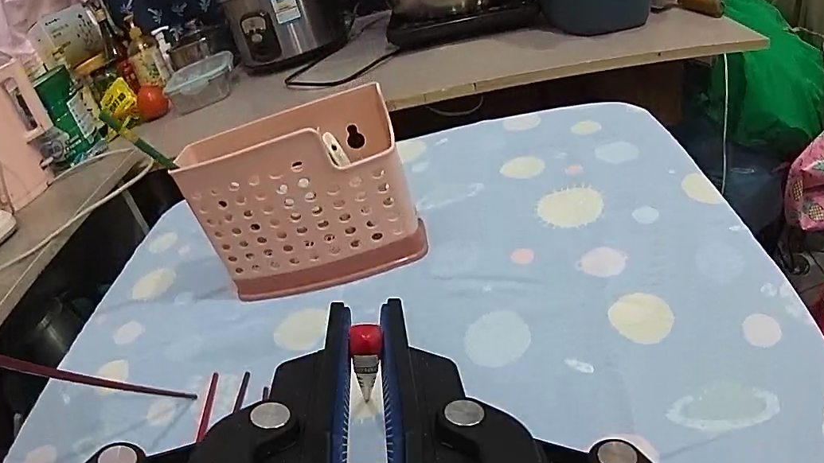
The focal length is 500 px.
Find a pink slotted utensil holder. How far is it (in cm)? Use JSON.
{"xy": [294, 220], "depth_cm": 40.1}
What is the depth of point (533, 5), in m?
0.779
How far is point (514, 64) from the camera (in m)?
0.672
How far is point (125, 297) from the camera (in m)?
0.519
